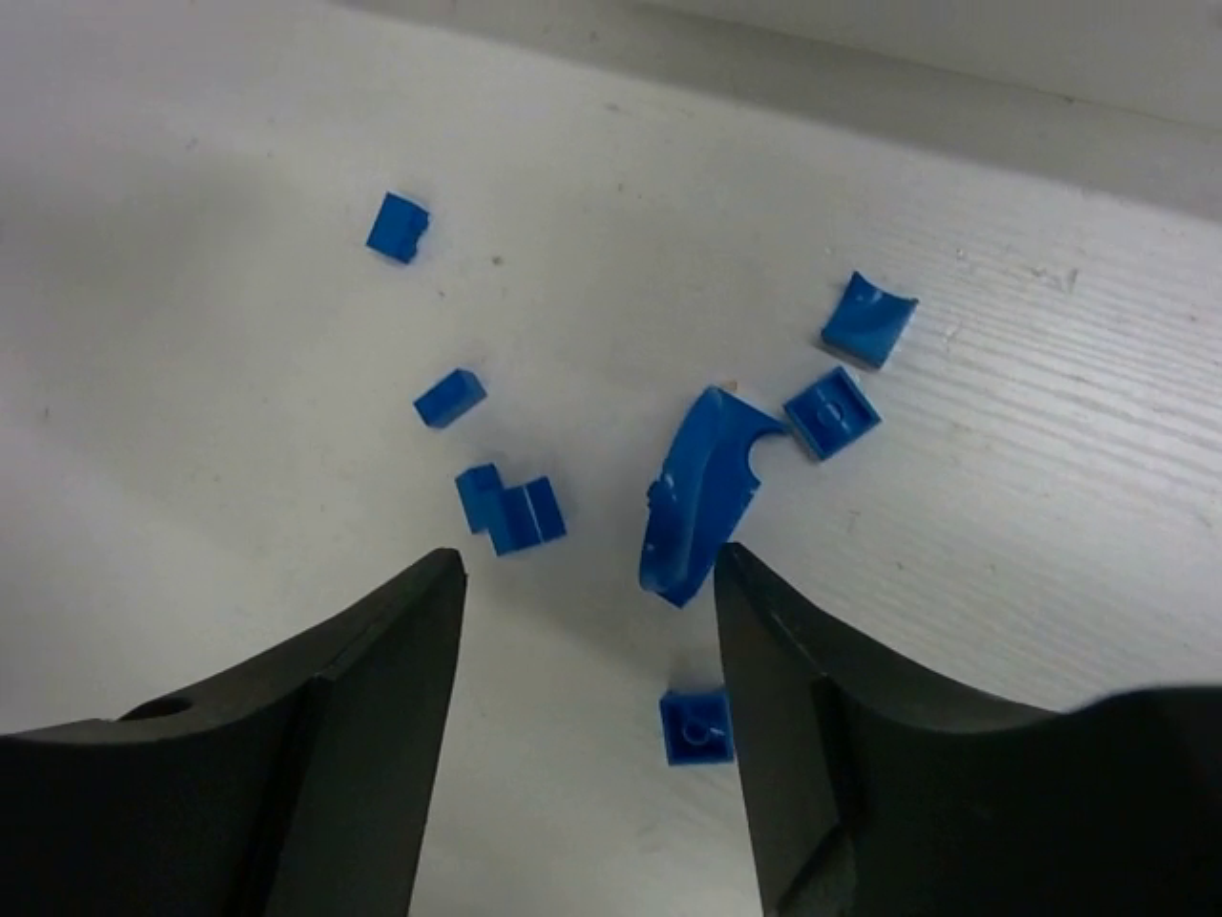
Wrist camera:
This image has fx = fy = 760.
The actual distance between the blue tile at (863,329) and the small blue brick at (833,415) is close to 20 millimeters.
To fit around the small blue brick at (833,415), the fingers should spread 16 millimeters.
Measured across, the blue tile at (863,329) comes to 15 millimeters.
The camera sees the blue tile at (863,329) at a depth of 169 millimeters.
